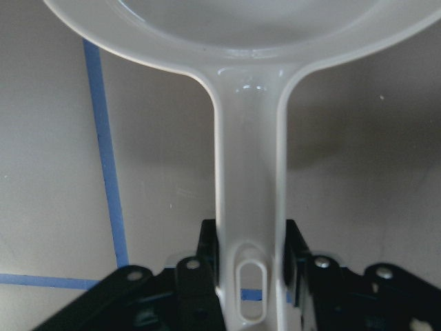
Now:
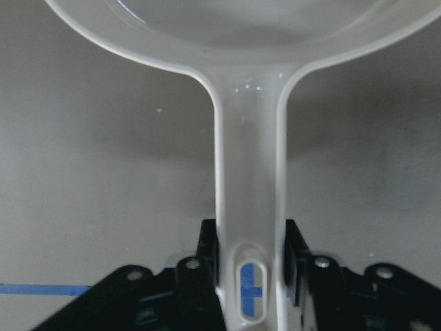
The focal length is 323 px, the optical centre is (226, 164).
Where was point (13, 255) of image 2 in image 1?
hidden
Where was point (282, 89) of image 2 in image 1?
moved
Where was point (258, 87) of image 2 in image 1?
moved
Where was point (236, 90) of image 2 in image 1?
moved
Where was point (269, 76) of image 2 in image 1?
moved
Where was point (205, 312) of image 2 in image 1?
on the gripper
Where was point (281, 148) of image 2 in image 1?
moved
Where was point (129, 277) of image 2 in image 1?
on the gripper
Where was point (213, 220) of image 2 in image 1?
on the gripper
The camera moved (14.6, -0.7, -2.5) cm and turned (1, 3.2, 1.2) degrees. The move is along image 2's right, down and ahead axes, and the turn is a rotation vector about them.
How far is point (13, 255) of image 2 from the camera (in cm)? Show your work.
Same point in image 1: hidden, so can't triangulate
Depth by eye ≈ 25.9 cm
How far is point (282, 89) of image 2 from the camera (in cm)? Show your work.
Same point in image 1: it moved, so can't triangulate
Depth by eye ≈ 14.4 cm
